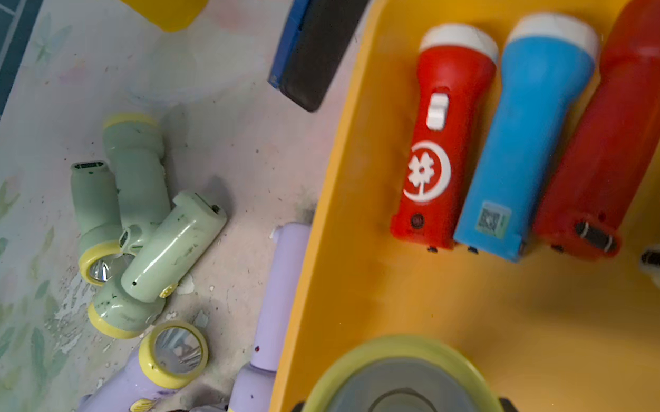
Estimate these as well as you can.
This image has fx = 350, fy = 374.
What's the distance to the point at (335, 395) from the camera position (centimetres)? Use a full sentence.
From where the picture was taken, the point at (335, 395) is about 7.6 centimetres away.
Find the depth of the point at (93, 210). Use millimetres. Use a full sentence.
The range from the camera to the point at (93, 210) is 370 millimetres.
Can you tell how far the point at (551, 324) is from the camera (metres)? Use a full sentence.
The distance between the lens and the point at (551, 324) is 0.170 metres.
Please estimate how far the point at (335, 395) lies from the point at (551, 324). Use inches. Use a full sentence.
The point at (551, 324) lies at a distance from the point at (335, 395) of about 5.9 inches.
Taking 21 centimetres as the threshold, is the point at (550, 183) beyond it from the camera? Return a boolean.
False
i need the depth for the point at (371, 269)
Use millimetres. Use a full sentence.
The point at (371, 269) lies at roughly 207 millimetres from the camera.
